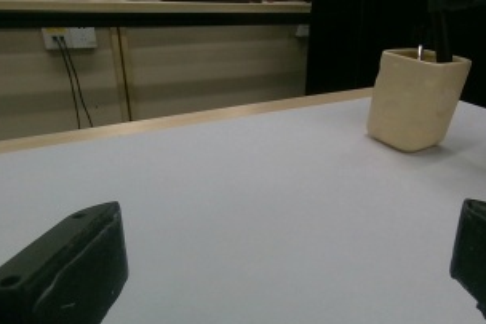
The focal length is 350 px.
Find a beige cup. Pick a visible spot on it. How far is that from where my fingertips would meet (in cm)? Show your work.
Where the fingertips would meet: pixel (284, 214), depth ~ 11.4 cm
Beige cup: pixel (419, 83), depth ~ 38.6 cm
Ahead = object depth - fingertip depth = 38.6 - 11.4 = 27.2 cm
Right of the fingertips ~ 17.5 cm
Down from the fingertips ~ -12.9 cm
Straight-line distance = sqrt(ahead**2 + right**2 + down**2) = sqrt(27.2**2 + 17.5**2 + (-12.9)**2) = 34.8 cm
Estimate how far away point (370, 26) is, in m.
1.173
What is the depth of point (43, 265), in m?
0.061
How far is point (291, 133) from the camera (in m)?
0.469
